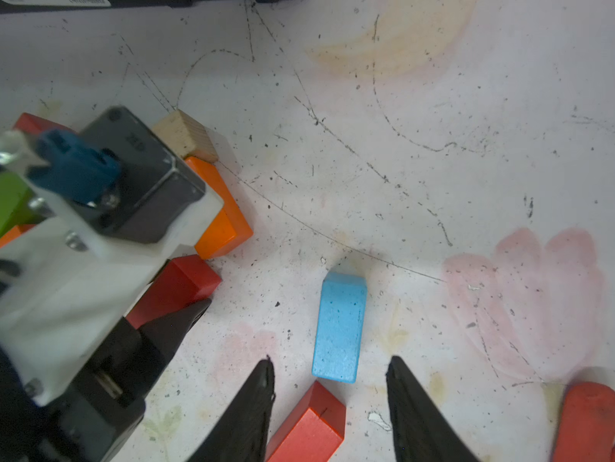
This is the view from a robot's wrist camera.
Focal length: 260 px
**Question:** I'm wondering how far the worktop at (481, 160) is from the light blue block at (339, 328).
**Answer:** 14.5 cm.

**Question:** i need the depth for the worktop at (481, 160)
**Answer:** 17.2 cm.

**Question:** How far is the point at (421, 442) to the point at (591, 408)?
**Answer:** 18.0 cm.

